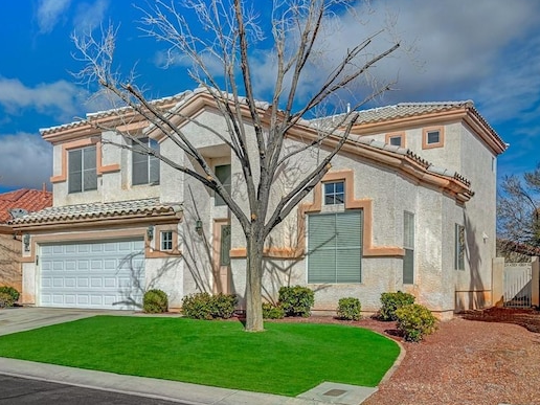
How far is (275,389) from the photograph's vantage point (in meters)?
9.31

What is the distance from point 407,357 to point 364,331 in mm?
2224

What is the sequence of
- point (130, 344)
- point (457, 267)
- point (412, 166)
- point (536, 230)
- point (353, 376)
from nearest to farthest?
point (353, 376) < point (130, 344) < point (412, 166) < point (457, 267) < point (536, 230)

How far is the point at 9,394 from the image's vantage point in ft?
29.6

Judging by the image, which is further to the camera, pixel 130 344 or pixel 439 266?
pixel 439 266

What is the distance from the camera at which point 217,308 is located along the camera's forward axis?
16191 mm

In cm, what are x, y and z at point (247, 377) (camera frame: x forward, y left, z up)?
(1002, 37, -290)

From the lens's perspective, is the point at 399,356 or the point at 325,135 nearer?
the point at 399,356

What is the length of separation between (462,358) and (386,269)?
4654mm

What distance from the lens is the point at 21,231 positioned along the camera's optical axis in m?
23.4

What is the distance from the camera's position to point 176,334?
13.5 m

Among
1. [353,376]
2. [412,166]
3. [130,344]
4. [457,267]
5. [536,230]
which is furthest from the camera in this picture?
[536,230]

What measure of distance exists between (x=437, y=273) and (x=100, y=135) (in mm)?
13741

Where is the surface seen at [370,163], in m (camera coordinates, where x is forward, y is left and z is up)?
(16.62, -2.76, 1.06)

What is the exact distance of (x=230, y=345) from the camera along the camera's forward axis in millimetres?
12088

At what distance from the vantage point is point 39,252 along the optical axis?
74.1 ft

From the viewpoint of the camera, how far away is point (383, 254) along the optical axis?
1597 centimetres

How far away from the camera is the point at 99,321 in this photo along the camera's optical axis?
640 inches

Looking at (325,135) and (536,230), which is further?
(536,230)

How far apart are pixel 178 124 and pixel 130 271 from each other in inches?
206

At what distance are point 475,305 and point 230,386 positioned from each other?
1527 centimetres

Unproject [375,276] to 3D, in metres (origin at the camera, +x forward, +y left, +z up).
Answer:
(16.16, -2.79, -1.97)

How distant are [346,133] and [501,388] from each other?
6858mm
